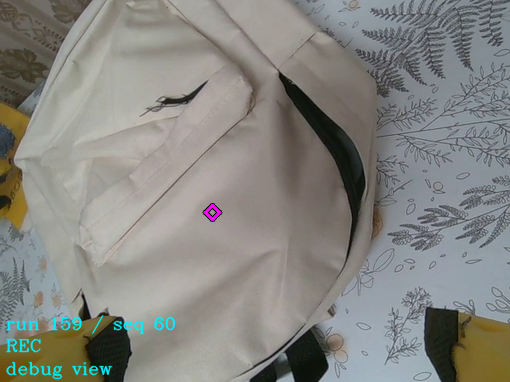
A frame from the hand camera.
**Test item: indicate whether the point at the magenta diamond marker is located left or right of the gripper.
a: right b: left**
b

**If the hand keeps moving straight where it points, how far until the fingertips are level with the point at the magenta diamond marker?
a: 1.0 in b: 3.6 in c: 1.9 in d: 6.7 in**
d

